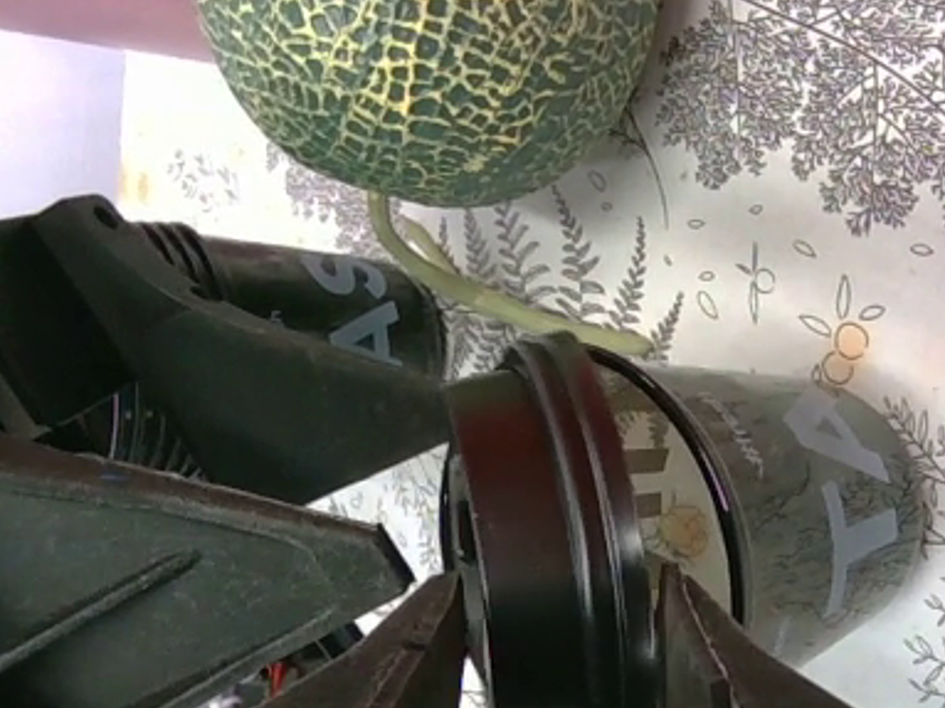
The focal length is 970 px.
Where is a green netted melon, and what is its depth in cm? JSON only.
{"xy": [433, 35], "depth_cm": 21.0}
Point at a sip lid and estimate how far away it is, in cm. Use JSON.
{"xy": [544, 546], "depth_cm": 13.9}
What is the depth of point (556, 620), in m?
0.14
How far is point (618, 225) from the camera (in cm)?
30.2
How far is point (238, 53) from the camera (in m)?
0.23
